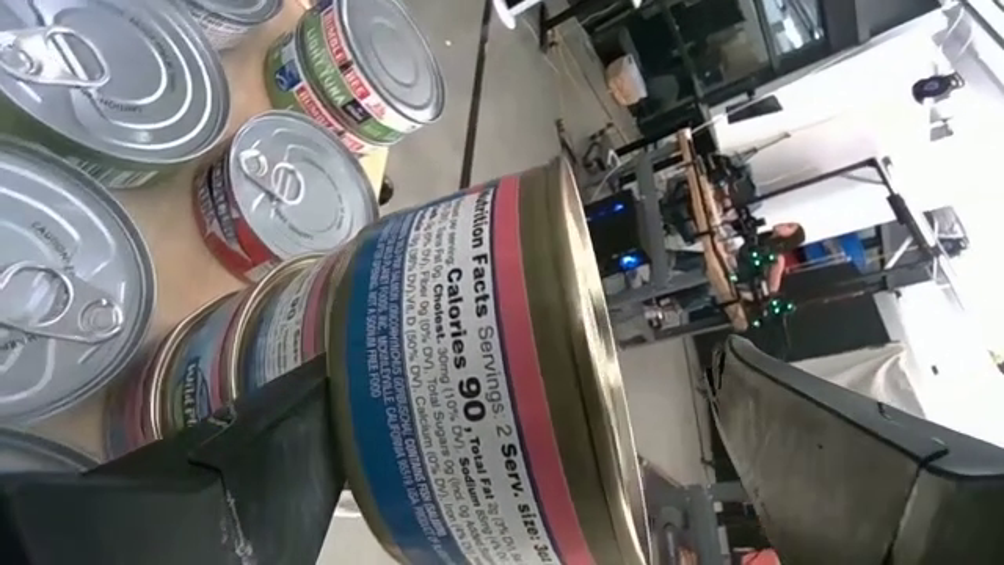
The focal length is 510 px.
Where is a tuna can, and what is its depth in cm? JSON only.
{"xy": [479, 408], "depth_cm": 8.0}
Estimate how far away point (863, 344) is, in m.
4.38
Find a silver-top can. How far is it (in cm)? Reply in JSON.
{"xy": [79, 297], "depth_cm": 15.5}
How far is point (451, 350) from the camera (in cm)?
8.2
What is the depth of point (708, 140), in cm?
378.6
